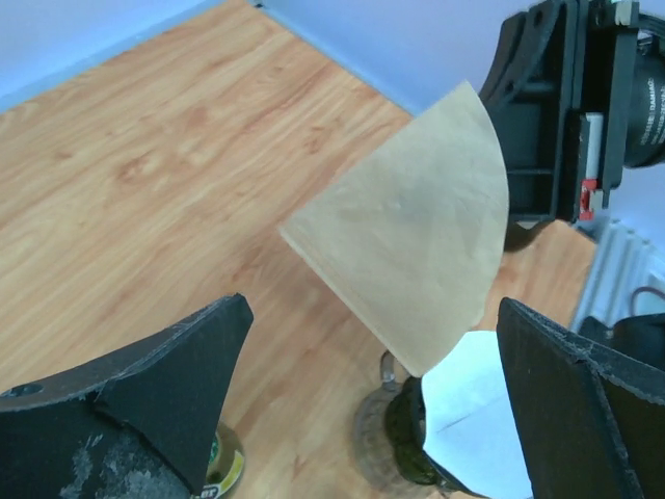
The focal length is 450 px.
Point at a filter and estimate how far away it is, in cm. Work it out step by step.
Pixel: (411, 239)
Opposite edges: (346, 304), (505, 171)
Size in pixels = √((505 − 346)² + (304 − 171)²) = 207 px
Physical size ≈ 10.3 cm
Distance = focal length × physical size / size in pixels = 450 × 10.3 / 207 = 22.4 cm
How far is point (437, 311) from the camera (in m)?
0.233
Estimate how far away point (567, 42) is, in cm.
19.6
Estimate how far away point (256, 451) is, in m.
0.418
